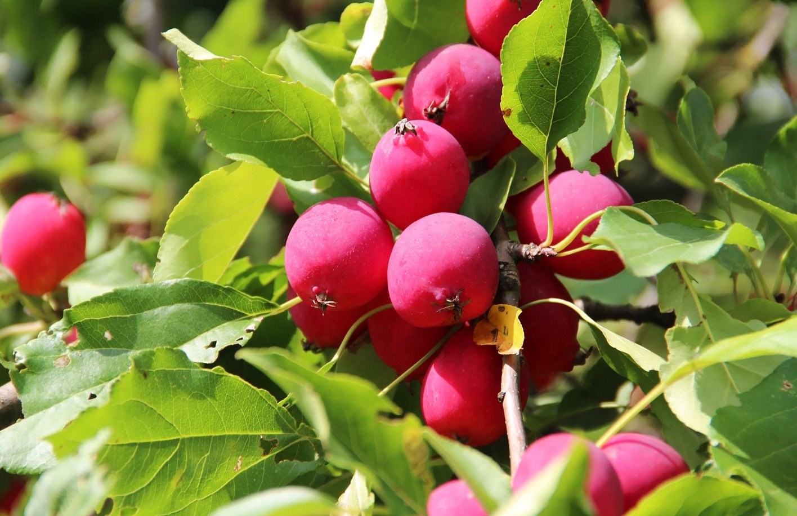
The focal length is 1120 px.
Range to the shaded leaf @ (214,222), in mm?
287mm
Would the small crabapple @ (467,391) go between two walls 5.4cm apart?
yes
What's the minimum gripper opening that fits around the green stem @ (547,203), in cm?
0.1cm
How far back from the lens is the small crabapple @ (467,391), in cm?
23.7cm
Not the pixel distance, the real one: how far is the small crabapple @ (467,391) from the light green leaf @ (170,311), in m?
0.074m
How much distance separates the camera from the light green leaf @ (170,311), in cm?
26.2cm
